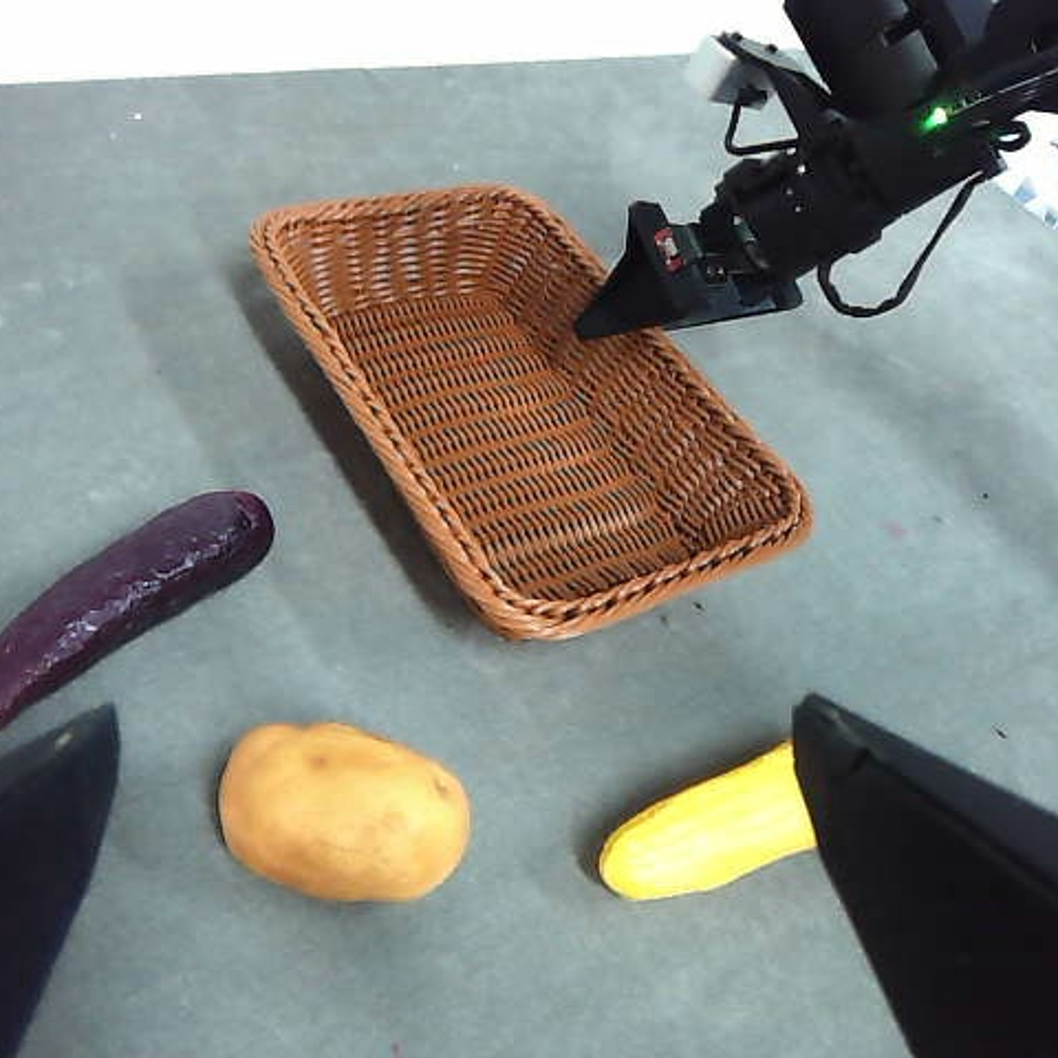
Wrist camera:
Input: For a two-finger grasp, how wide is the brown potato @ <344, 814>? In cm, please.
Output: 5.9 cm.
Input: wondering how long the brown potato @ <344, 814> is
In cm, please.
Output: 9.3 cm.
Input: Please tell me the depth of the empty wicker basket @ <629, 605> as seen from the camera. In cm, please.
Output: 42.9 cm.
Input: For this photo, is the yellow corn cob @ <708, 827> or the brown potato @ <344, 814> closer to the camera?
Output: The brown potato.
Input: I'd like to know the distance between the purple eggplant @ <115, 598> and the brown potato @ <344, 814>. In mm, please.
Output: 135 mm.
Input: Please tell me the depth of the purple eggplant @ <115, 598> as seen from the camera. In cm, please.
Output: 40.4 cm.
